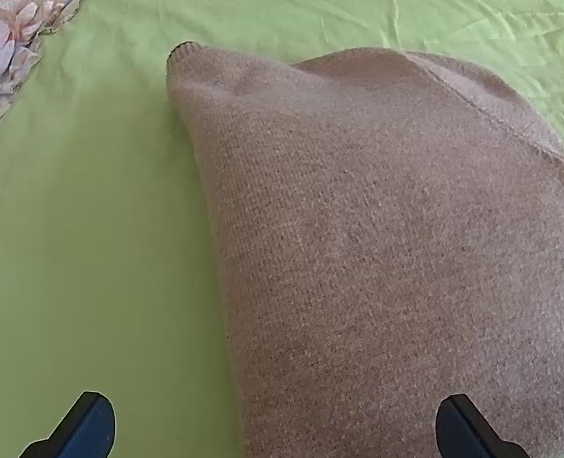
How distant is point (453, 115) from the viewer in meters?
0.24

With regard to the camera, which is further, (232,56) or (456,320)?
(232,56)

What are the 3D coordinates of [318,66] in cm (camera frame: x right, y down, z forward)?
(2.9, -12.9, 32.2)

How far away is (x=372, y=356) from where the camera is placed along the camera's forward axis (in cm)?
16.1

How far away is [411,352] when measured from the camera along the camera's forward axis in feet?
0.53

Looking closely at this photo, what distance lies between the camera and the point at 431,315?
17.1 centimetres

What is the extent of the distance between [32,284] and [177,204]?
11.2 centimetres

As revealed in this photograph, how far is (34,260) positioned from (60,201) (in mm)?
55

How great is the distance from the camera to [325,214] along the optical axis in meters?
0.19

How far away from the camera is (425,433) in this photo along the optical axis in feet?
0.49

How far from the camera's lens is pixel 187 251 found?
25.3cm

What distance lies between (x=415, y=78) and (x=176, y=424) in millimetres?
261

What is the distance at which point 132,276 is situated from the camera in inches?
9.62

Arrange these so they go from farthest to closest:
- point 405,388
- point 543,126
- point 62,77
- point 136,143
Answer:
1. point 62,77
2. point 136,143
3. point 543,126
4. point 405,388

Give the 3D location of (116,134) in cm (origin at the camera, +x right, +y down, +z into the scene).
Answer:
(-13.8, -8.2, 33.7)

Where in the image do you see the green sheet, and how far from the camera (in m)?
[19,256], 0.263 m

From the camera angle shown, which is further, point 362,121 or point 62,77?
point 62,77

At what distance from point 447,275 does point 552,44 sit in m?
0.38
